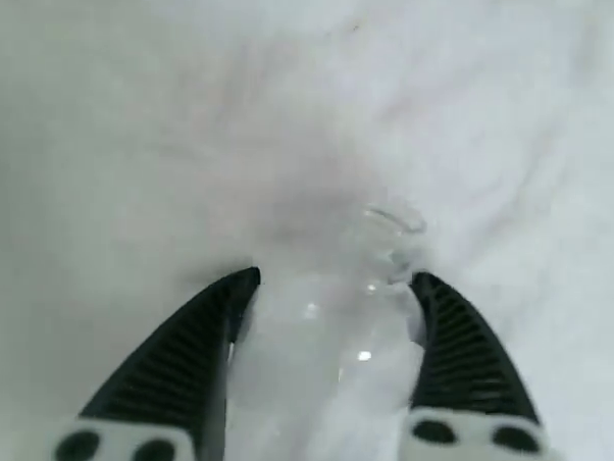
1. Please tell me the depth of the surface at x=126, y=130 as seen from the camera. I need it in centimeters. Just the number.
11.2
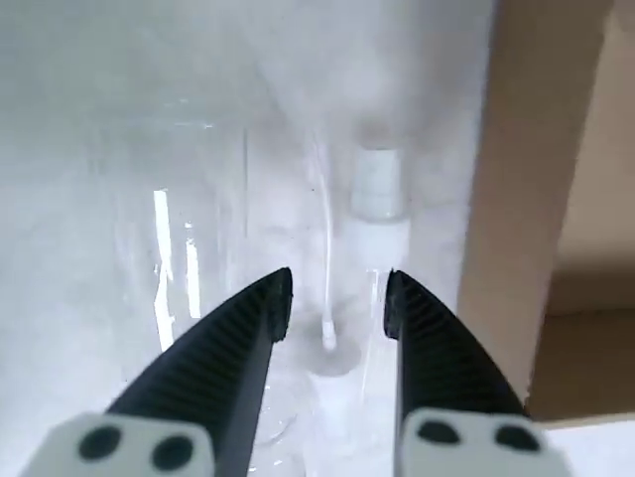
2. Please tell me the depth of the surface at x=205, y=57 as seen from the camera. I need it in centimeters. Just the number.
14.3
